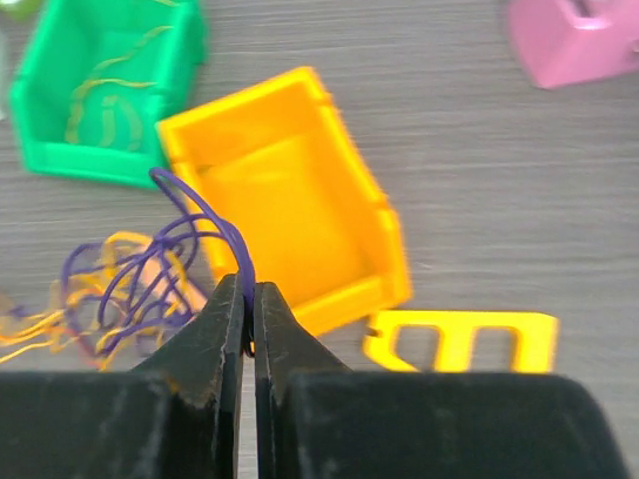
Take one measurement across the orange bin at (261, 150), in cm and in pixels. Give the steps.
Actual span ≈ 18.4 cm
Edges: (230, 95), (355, 318)
Apparent span = sqrt((355 - 230)^2 + (318 - 95)^2) = 256 px
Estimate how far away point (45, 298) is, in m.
0.412
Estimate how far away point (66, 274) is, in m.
0.417
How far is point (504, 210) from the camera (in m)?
0.407
